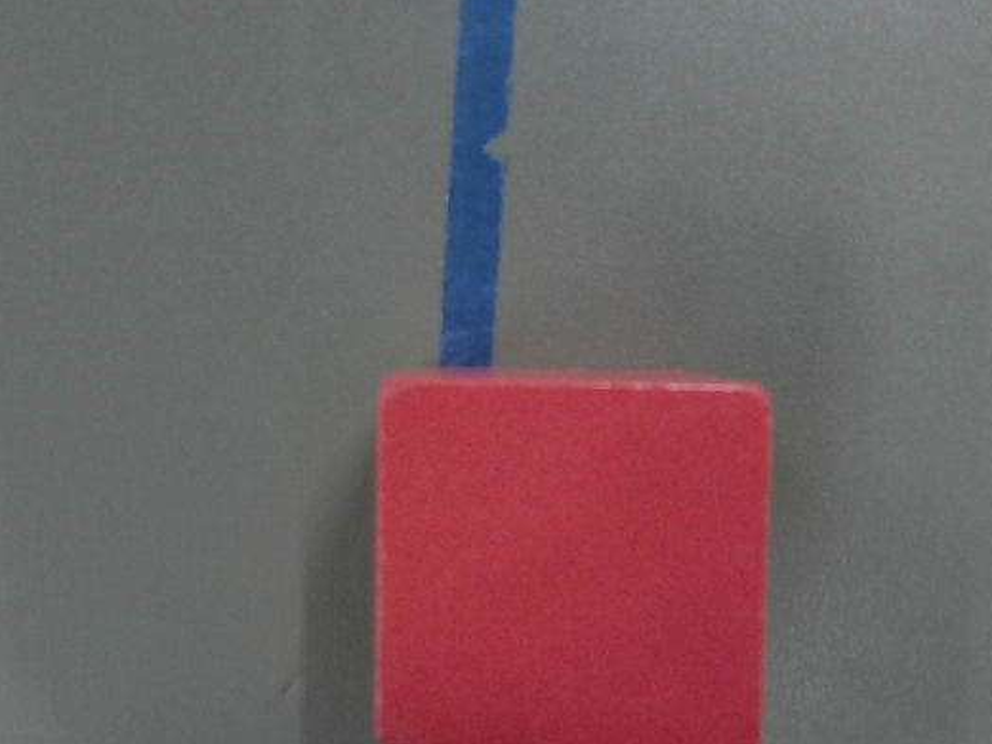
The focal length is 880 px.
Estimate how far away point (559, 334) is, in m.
0.16
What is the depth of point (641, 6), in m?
0.16
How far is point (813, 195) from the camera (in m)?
0.16
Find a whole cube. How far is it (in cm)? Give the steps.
Position in the image: (571, 563)
Edge pixels: (378, 561), (766, 566)
Size in the image = √((766 - 378)² + (566 - 561)²) = 388 px
True size ≈ 5.1 cm
Distance = focal length × true size / size in the image = 880 × 5.1 / 388 = 11.6 cm
